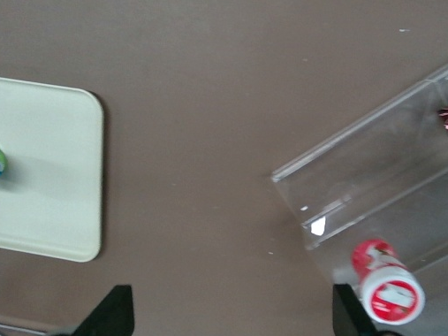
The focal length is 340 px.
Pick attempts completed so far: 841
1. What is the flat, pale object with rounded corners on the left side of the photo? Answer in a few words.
a white tray
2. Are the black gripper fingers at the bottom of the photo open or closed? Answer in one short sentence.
The gripper fingers are open.
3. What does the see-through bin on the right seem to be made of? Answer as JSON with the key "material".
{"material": "clear plastic"}
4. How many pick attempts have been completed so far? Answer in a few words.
841 pick attempts
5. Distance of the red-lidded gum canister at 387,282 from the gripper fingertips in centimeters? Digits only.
21.6
